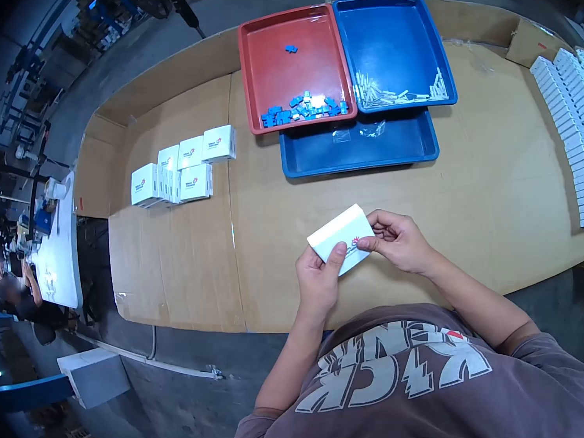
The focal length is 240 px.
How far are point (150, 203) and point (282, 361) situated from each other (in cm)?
46.8

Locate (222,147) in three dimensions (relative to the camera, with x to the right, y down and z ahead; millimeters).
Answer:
(-180, -180, 579)

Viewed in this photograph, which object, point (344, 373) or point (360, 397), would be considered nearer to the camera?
point (360, 397)

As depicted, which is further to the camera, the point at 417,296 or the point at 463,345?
the point at 417,296

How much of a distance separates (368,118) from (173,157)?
539mm

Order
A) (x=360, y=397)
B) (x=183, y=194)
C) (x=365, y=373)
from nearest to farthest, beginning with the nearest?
1. (x=360, y=397)
2. (x=365, y=373)
3. (x=183, y=194)

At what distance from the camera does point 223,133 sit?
1.910 feet

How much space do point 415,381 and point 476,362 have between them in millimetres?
77

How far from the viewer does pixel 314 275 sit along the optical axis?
0.35 meters

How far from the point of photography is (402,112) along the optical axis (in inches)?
19.71

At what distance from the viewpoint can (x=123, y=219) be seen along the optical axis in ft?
2.33

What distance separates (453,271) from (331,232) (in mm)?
216

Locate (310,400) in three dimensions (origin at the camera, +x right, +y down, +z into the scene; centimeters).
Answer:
(1.6, 22.6, 23.9)

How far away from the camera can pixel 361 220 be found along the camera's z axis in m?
0.33

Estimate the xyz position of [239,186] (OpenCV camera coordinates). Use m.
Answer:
(-0.135, -0.082, 0.603)

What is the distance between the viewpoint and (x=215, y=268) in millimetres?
600

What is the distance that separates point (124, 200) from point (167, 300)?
394mm

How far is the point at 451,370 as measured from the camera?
0.19 meters

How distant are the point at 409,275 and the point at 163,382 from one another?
2096 millimetres

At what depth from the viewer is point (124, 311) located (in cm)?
67.5

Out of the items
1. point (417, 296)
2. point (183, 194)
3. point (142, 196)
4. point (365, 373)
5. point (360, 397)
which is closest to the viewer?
point (360, 397)

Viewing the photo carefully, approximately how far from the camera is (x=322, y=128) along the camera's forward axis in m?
0.55
